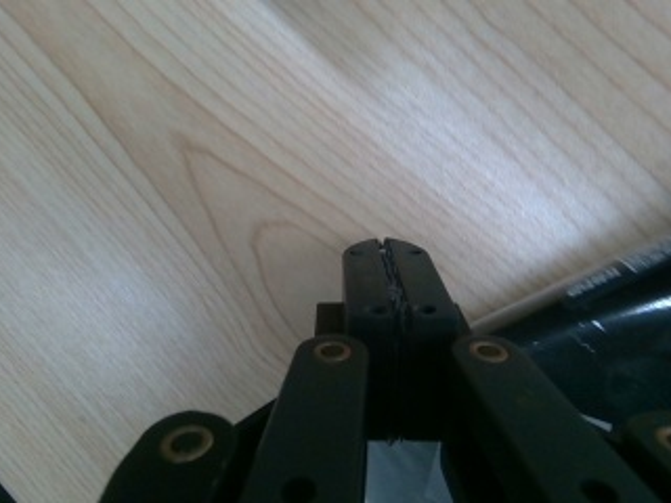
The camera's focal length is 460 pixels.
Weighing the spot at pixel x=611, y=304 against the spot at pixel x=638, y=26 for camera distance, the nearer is the spot at pixel x=611, y=304.
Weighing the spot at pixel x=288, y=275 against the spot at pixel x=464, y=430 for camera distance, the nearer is the spot at pixel x=464, y=430.
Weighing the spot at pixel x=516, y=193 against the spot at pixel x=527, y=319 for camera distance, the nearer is the spot at pixel x=527, y=319.
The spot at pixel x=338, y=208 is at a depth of 115 mm.
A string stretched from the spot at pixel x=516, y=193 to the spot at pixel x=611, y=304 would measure 38 mm.
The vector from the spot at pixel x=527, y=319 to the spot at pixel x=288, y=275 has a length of 58 mm.
